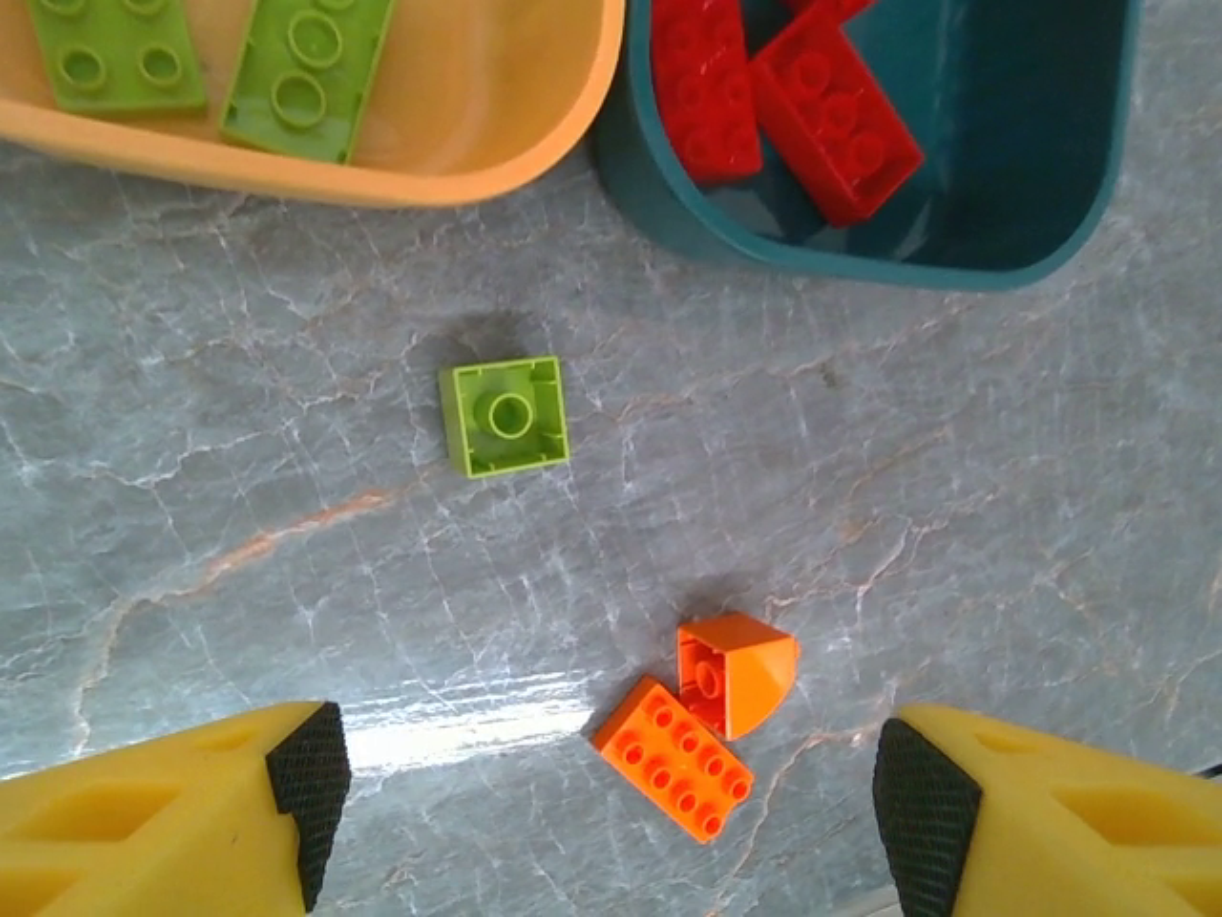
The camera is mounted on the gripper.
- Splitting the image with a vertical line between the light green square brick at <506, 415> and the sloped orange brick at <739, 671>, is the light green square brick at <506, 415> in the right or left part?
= left
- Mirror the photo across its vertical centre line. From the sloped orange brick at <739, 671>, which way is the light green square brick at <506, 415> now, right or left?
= right
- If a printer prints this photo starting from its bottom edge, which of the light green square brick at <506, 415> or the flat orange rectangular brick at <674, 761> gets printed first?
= the flat orange rectangular brick
